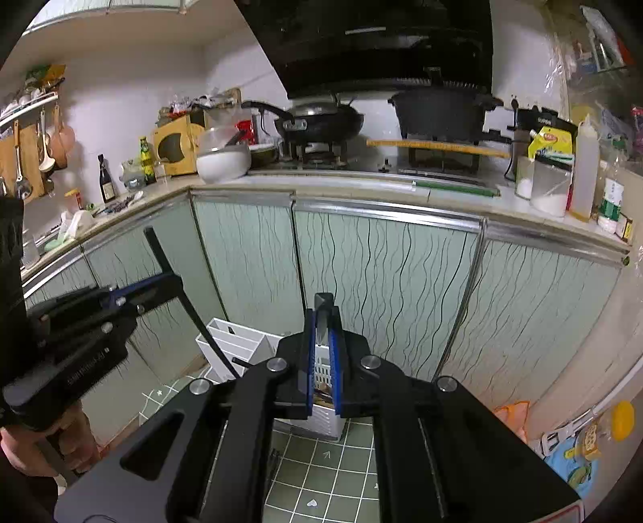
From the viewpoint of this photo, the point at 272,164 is 85.0 cm away.
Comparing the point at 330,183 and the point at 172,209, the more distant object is the point at 172,209.
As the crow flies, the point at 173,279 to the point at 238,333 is 23.6 cm.
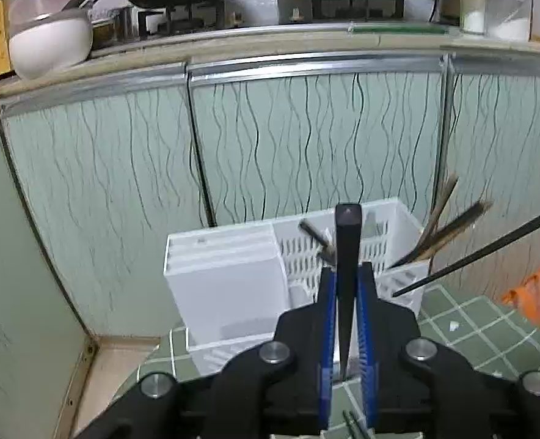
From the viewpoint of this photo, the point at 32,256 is 76.4 cm away.
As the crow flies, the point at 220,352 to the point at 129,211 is 47.8 cm.
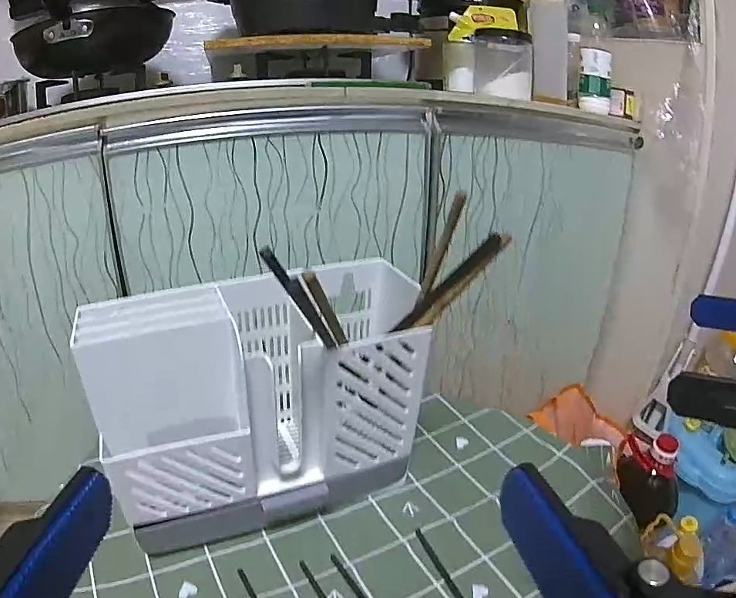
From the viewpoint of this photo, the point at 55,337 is 59.6 cm away.
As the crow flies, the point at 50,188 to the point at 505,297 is 72.4 cm.
